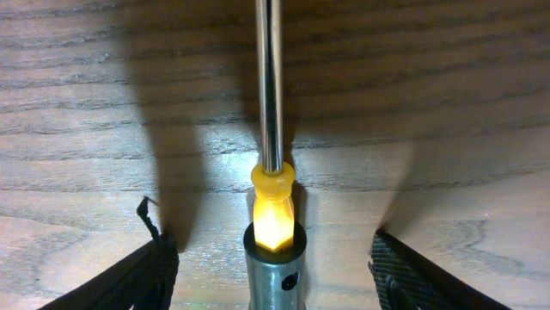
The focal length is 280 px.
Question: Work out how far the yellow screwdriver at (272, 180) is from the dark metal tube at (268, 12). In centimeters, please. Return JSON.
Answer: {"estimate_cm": 3.5}

